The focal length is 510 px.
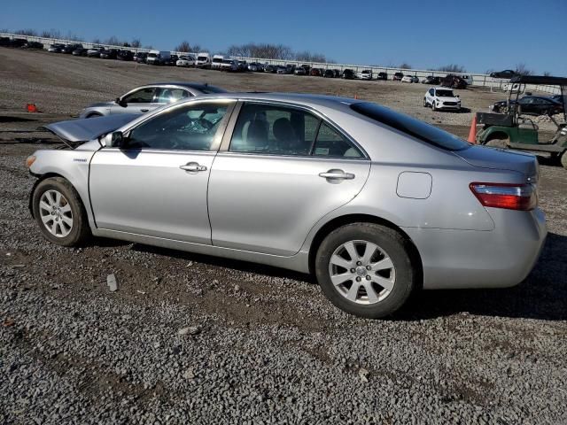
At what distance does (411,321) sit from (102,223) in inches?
115

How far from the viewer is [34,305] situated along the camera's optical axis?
12.7 feet

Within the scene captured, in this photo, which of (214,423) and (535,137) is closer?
(214,423)

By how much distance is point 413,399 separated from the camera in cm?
291

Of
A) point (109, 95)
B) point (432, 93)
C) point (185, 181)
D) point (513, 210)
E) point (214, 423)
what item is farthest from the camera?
point (432, 93)

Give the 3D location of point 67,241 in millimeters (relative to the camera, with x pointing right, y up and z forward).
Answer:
(-2128, -284, 5035)

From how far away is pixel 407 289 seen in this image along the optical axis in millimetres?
3678

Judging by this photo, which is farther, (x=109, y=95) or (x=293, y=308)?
(x=109, y=95)

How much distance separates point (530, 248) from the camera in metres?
3.54

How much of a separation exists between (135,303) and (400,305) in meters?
2.03

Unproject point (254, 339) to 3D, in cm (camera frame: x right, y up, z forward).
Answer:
(-20, -88, 352)

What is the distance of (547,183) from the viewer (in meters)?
10.2

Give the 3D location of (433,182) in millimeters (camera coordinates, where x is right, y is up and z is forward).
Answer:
(1056, 209, 3592)

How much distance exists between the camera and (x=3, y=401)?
2744mm

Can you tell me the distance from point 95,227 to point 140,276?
0.75m

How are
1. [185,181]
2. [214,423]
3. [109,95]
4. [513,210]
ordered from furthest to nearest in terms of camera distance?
[109,95] → [185,181] → [513,210] → [214,423]

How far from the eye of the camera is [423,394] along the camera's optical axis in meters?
2.96

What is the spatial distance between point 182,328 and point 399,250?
1644 mm

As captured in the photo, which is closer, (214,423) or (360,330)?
(214,423)

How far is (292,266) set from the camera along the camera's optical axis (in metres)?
4.12

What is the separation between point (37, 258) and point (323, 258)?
2772 mm

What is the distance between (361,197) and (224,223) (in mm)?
1186

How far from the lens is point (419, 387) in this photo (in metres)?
3.03
